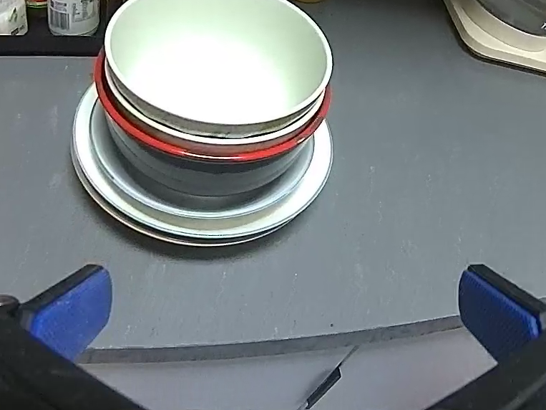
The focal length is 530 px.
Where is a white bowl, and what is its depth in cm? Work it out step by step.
Position in the image: (207, 56)
Opposite edges: (105, 50), (331, 66)
Span in pixels = sqrt((331 - 105)^2 + (66 - 50)^2) = 227 px
True span: about 15.4 cm
Distance = focal length * true span / span in pixels = 530 * 15.4 / 227 = 36.0 cm
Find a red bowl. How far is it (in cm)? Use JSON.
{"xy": [119, 118], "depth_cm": 32.2}
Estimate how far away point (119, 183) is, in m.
0.356
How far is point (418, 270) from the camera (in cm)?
43.3
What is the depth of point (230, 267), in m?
0.394
